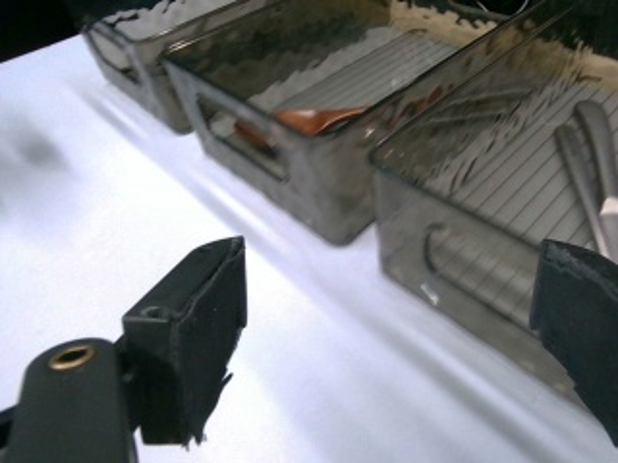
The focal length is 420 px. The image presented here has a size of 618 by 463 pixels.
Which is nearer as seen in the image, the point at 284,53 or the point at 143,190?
the point at 143,190

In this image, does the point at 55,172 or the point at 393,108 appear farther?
the point at 55,172

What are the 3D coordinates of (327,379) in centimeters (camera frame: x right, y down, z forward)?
(0.9, 6.7, 18.9)

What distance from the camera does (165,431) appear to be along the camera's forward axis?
2.70 inches

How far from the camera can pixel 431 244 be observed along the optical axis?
0.569ft

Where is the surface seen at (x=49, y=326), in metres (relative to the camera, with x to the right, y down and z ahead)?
(-0.140, 0.052, 0.239)

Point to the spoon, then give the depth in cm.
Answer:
(311,120), 29.9 cm

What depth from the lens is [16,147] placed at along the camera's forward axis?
1.218 feet

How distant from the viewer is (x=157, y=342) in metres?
0.065

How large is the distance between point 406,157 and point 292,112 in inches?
4.98

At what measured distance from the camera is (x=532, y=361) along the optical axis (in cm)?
16.6

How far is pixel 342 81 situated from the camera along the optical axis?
14.06 inches

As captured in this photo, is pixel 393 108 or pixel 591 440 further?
pixel 393 108

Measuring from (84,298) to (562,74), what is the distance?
35.0 cm

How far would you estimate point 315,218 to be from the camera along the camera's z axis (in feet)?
0.767

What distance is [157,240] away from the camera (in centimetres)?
26.7

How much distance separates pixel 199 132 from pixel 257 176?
6.4cm

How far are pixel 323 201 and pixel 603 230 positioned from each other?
15.2cm

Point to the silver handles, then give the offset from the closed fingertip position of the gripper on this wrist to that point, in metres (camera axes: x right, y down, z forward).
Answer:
(599, 143), offset (0.169, -0.064, 0.144)
